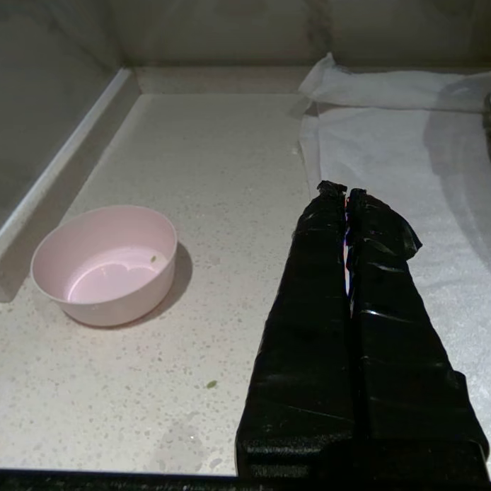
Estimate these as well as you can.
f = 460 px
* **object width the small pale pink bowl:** 0.115 m
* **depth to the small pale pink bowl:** 0.425 m
